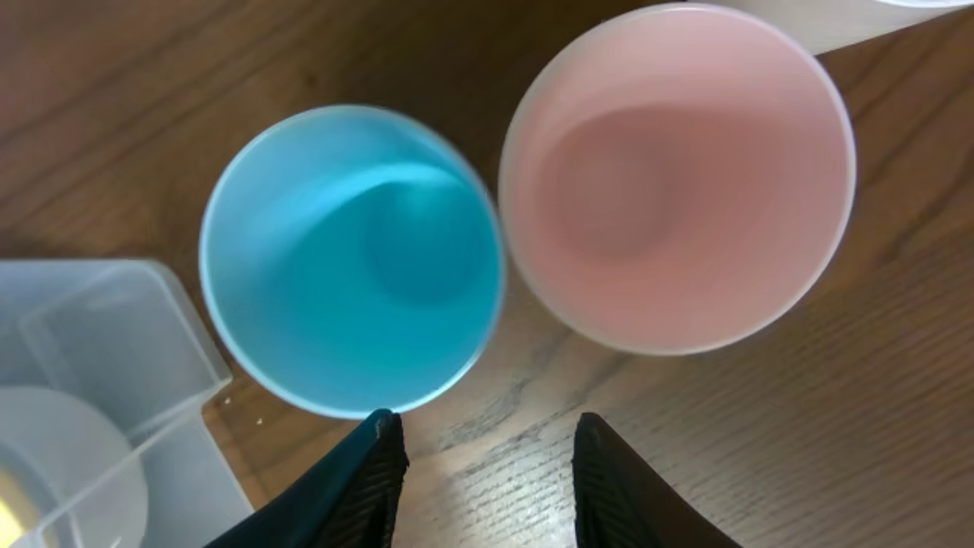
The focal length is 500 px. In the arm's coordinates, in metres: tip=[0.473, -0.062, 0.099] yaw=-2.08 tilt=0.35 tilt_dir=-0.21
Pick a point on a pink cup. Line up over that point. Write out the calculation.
Pink cup: at (677, 165)
Going straight down, the gripper lands at: (511, 332)
Gap right in the picture ≈ 0.061 m
Gap up in the picture ≈ 0.066 m
Picture right, in the arm's axes = (cos(yaw), sin(yaw)) = (cos(-2.08), sin(-2.08)) = (-0.487, -0.873)
Picture up, in the arm's axes = (-sin(yaw), cos(yaw)) = (0.873, -0.487)
Move = gap right × picture right + gap up × picture up = 0.061 × (-0.487, -0.873) + 0.066 × (0.873, -0.487) = (0.028, -0.085) m
Target = tip + move = (0.473, -0.062) + (0.028, -0.085) = (0.501, -0.147) m
Length of the move = √(0.028² + (-0.085)²) = 0.089 m
Lined up already (within 0.02 m)? 0.089 ≥ 0.02, so no
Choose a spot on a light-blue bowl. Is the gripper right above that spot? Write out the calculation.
Light-blue bowl: at (353, 250)
Going straight down, the gripper lands at: (511, 332)
Gap right in the picture ≈ -0.062 m
Gap up in the picture ≈ 0.034 m
Picture right, in the arm's axes = (cos(yaw), sin(yaw)) = (cos(-2.08), sin(-2.08)) = (-0.487, -0.873)
Picture up, in the arm's axes = (-sin(yaw), cos(yaw)) = (0.873, -0.487)
Move = gap right × picture right + gap up × picture up = -0.062 × (-0.487, -0.873) + 0.034 × (0.873, -0.487) = (0.060, 0.038) m
Target = tip + move = (0.473, -0.062) + (0.060, 0.038) = (0.533, -0.024) m
Length of the move = √(0.060² + 0.038²) = 0.071 m
Lined up (within 0.02 m)? 0.071 ≥ 0.02, so no
